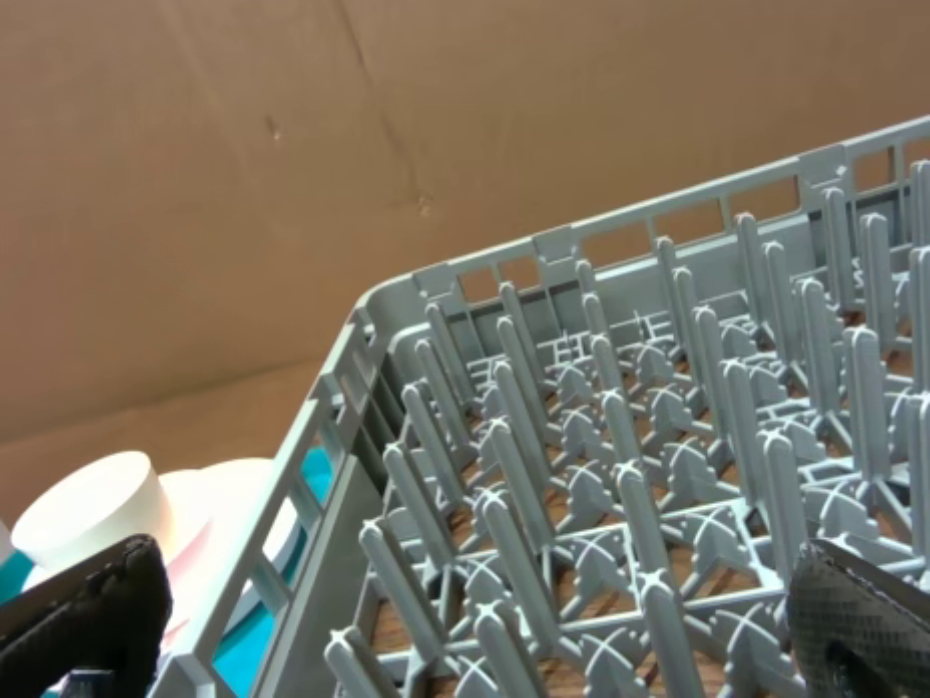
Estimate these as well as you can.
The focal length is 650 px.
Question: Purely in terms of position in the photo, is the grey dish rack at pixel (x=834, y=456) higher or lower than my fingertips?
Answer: higher

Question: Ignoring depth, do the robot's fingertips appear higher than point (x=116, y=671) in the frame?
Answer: yes

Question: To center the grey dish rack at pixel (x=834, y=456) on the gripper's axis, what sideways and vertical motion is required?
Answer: 182mm to the right / 122mm down

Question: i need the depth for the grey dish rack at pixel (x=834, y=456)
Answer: 330mm

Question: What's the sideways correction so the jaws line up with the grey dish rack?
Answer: 182mm to the right

